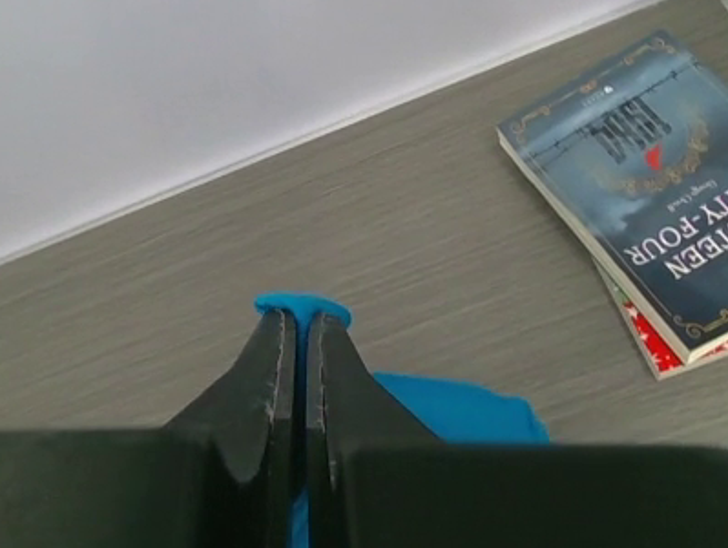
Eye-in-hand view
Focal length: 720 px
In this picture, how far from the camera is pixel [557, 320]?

51.8 centimeters.

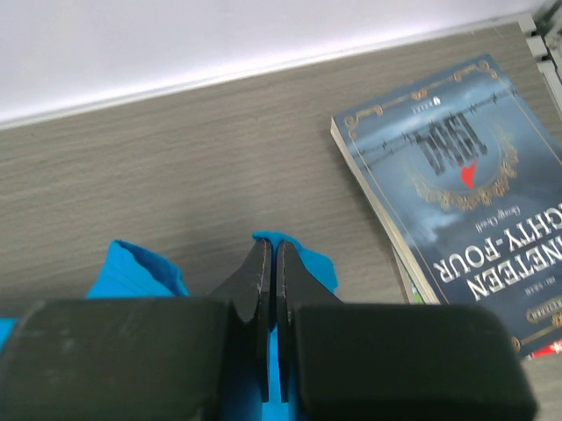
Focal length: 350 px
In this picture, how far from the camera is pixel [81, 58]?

29.8 centimeters.

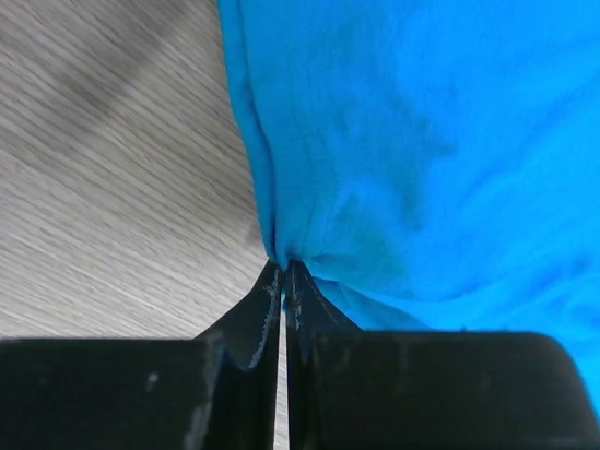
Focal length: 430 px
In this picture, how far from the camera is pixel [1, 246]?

14.8 centimeters.

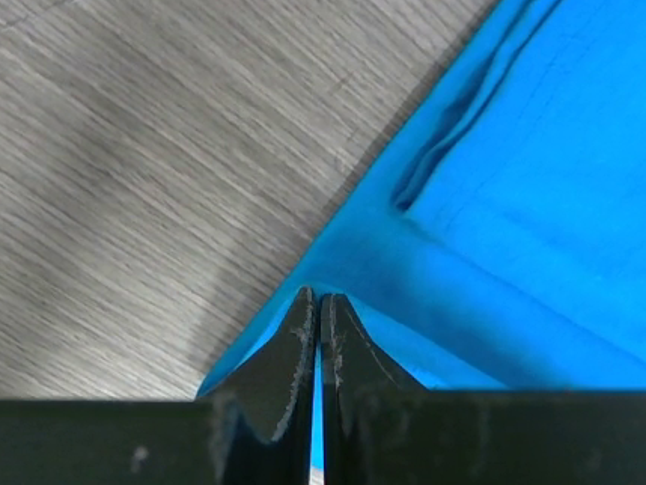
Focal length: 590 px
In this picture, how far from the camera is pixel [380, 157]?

18.3 centimeters.

